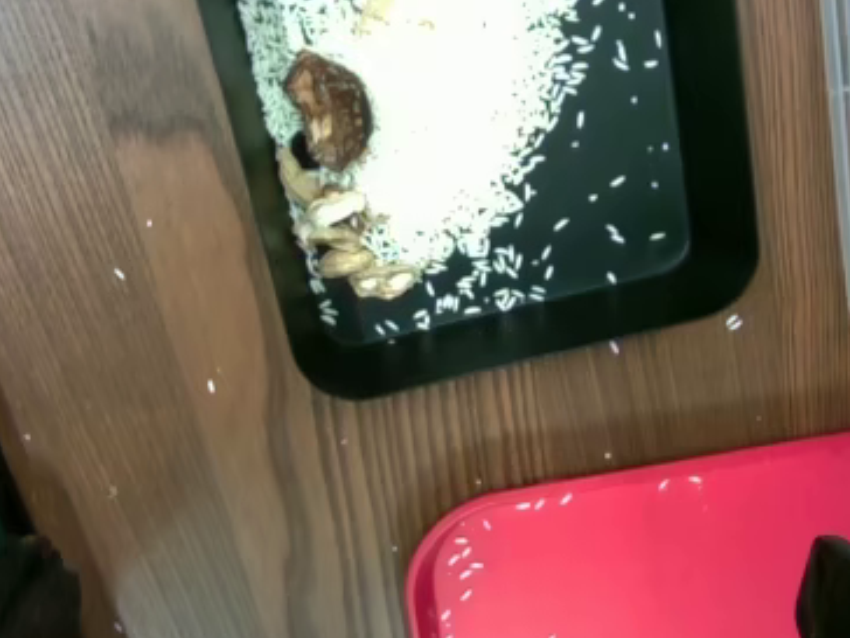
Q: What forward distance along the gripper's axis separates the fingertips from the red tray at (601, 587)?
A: Close to 8.2 in.
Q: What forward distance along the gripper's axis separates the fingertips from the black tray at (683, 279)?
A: Close to 9.4 in.
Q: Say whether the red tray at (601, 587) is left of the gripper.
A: No
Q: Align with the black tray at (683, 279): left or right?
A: Right for the black tray at (683, 279).
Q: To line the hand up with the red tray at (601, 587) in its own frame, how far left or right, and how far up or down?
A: The alignment correction needed for the red tray at (601, 587) in the end effector's frame is 3.2 in to the right and 8.7 in down.
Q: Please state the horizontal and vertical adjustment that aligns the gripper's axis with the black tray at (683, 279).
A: It's 4.3 in to the right and 2.6 in down in the gripper's frame.
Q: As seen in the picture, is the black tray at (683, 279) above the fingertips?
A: Yes.
